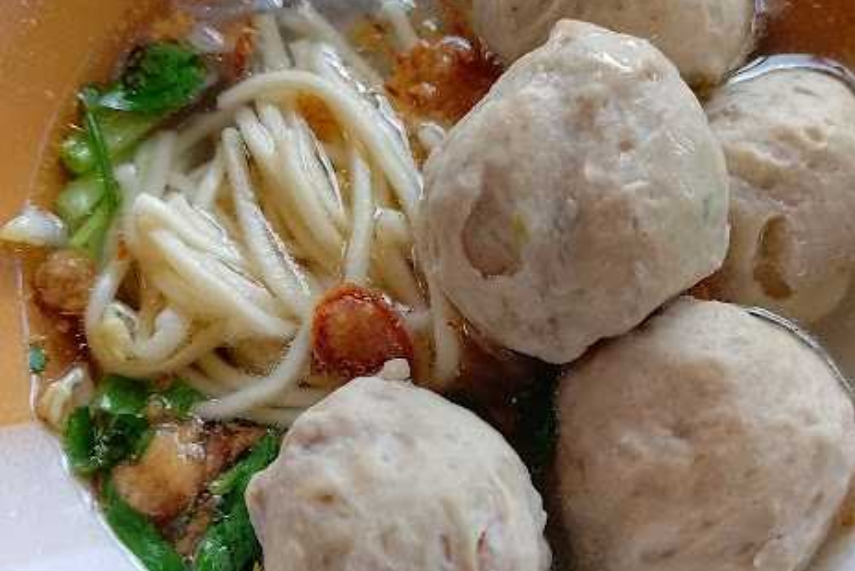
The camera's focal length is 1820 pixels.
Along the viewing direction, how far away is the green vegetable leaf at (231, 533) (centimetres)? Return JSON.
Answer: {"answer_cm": 26.5}
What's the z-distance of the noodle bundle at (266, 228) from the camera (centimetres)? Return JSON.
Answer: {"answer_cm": 29.4}
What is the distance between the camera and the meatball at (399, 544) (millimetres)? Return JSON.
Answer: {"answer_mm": 226}
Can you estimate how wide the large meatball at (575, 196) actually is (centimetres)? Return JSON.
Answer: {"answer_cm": 4.3}
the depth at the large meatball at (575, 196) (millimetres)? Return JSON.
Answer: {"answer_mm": 237}
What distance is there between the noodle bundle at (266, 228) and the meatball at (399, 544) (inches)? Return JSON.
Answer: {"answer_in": 3.3}
